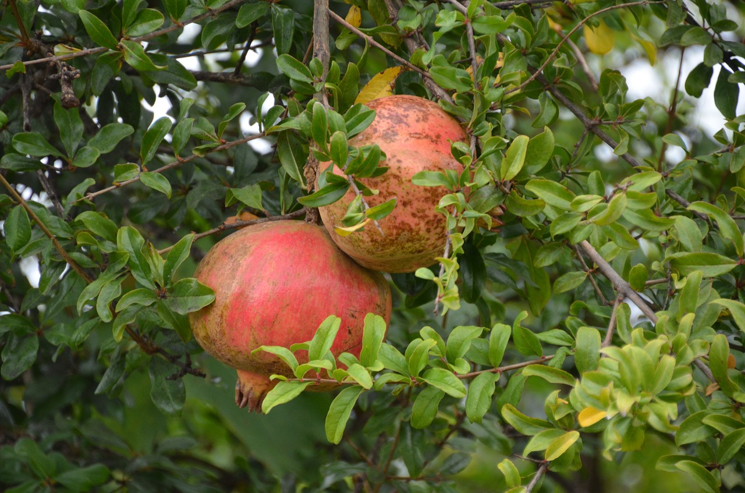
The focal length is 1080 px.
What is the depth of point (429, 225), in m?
0.506
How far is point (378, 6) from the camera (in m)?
0.592
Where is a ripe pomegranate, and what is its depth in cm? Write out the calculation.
Location: (280, 299)
Endpoints: (195, 336), (378, 272)
Apparent span = sqrt((378 - 195)^2 + (336 - 272)^2) = 194 px
Actual span: about 9.5 cm
Distance = focal length * actual span / apparent span = 1080 * 9.5 / 194 = 52.9 cm
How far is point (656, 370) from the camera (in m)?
0.422
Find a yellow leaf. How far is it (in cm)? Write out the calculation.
Location: (379, 85)
Endpoints: (355, 103), (402, 67)
Apparent span = sqrt((402 - 355)^2 + (103 - 67)^2) = 59 px
Actual span: about 3.2 cm
Distance = focal length * actual span / apparent span = 1080 * 3.2 / 59 = 58.6 cm
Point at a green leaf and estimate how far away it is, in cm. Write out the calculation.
Location: (701, 263)
Endpoints: (665, 261), (736, 265)
Apparent span = sqrt((736 - 665)^2 + (265 - 261)^2) = 71 px
Actual span: about 3.2 cm
Distance = focal length * actual span / apparent span = 1080 * 3.2 / 71 = 48.7 cm
